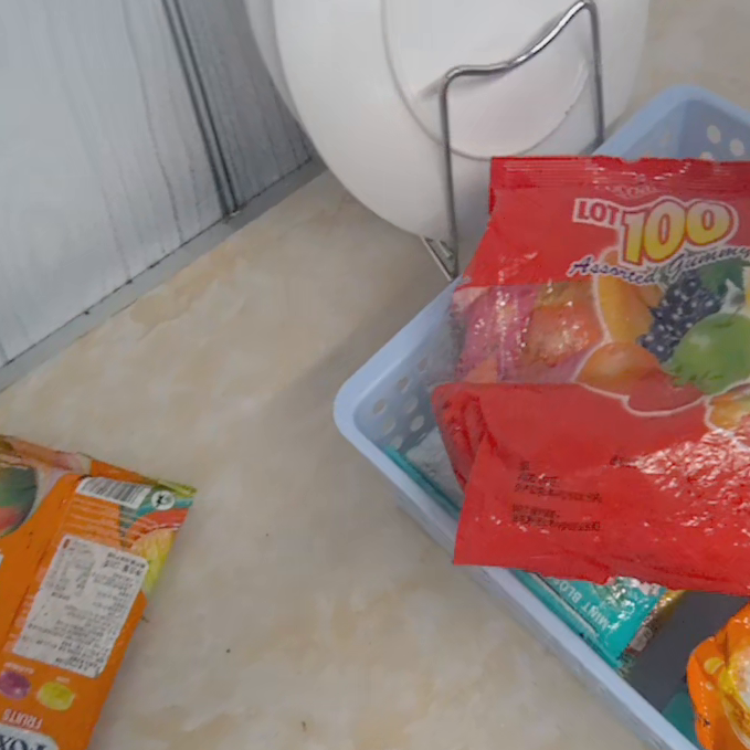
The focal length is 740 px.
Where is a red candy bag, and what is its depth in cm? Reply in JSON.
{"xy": [620, 400], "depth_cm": 26.5}
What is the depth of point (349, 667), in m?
0.358
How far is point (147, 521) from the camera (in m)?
0.377
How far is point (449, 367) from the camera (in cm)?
35.7
